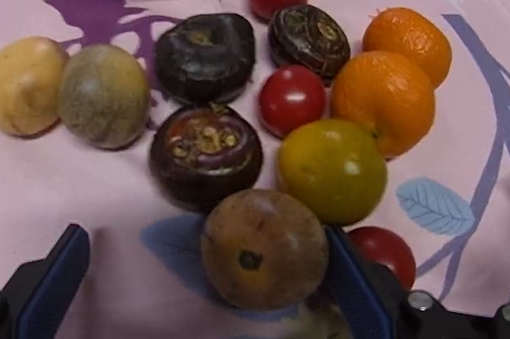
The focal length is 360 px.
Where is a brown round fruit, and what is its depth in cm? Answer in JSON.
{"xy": [264, 249], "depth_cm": 9.7}
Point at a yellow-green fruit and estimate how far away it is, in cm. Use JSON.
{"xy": [333, 171], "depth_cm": 10.8}
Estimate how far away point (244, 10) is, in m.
0.186
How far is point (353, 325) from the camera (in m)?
0.081
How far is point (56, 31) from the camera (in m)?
0.174
